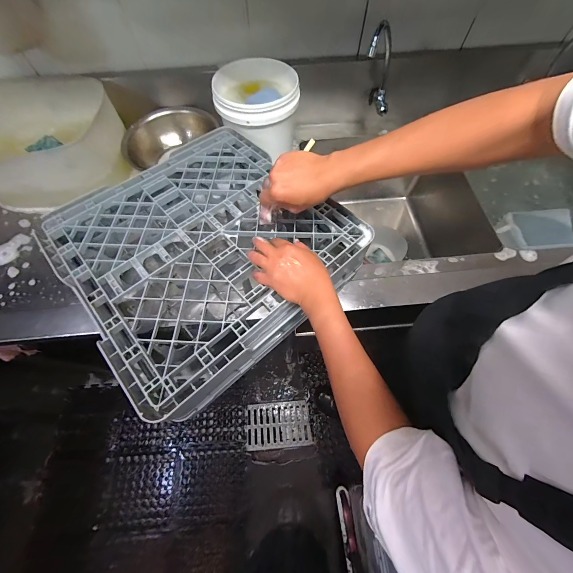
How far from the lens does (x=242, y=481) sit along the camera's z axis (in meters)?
1.192

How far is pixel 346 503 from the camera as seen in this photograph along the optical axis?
1.034 m

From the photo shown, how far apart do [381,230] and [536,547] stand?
2.867 ft

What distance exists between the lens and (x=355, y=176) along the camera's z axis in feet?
1.257

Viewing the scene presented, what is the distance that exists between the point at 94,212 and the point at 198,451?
1.118 metres

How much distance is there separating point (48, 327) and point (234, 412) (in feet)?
3.049

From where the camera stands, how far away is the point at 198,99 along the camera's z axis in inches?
31.54

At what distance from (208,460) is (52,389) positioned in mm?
808

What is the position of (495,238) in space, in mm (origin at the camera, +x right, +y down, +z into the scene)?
(542, -125, 697)

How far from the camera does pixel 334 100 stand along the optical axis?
84.3 cm

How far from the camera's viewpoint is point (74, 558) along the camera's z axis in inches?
40.83

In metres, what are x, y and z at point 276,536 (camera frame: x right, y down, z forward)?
(-0.040, 1.038, 1.111)

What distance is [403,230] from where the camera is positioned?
109.3 cm

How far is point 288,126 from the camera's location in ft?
2.668

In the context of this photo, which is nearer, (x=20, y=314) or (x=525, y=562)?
(x=525, y=562)

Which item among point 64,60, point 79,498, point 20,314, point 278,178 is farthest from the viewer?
point 79,498

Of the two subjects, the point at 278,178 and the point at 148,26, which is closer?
the point at 278,178

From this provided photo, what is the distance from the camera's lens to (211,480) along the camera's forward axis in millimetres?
1179

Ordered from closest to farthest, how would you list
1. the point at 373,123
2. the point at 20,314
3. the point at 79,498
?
1. the point at 20,314
2. the point at 373,123
3. the point at 79,498

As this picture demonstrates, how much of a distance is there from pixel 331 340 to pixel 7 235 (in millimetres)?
886

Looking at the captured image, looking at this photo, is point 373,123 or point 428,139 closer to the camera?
point 428,139

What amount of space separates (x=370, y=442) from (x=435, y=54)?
1004 millimetres

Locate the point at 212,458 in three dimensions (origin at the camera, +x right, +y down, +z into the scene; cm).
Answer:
(-33.2, 77.4, 120.4)
